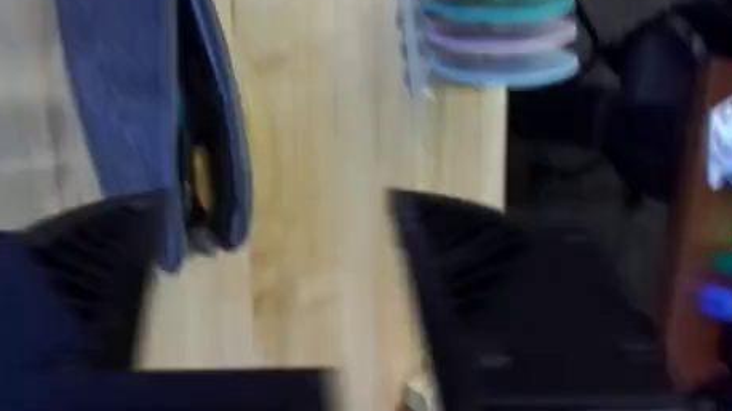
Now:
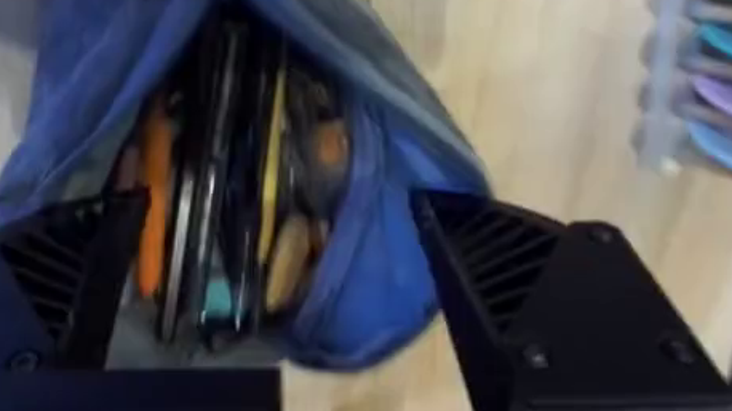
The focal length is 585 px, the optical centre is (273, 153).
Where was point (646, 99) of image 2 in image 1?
[405, 53]
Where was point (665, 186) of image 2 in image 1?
[430, 108]
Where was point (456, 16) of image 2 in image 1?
[283, 7]
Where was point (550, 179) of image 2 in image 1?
[361, 109]
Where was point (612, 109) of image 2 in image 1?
[387, 60]
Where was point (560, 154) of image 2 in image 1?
[363, 92]
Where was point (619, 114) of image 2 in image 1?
[392, 62]
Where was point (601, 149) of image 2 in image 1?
[387, 86]
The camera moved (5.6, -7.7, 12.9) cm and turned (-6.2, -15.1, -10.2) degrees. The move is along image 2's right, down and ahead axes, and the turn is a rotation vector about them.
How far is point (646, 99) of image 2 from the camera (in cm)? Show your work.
In image 1: (405, 53)
Lens distortion: small
Corrected for the turn = (405, 53) rotated by (6.2, 15.1, 10.2) degrees = (611, 15)
Disparity in y = 15 - 99 = -84 px
Pixels from centre = 15 - 153 = -138 px
Depth = (focal length · move down - pixels from centre · move ahead) / disparity = (585 · (-7.7) - (-138) · 12.9) / (-84) = (-4504.5 - (-1780.2)) / (-84) = -2724.3 / (-84) = 32.4 cm
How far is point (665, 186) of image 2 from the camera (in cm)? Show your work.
In image 1: (430, 108)
Lens distortion: small
Corrected for the turn = (430, 108) rotated by (6.2, 15.1, 10.2) degrees = (628, 82)
Disparity in y = 82 - 186 = -104 px
Pixels from centre = 82 - 153 = -71 px
Depth = (focal length · move down - pixels from centre · move ahead) / disparity = (585 · (-7.7) - (-71) · 12.9) / (-104) = (-4504.5 - (-915.9)) / (-104) = -3588.6 / (-104) = 34.5 cm
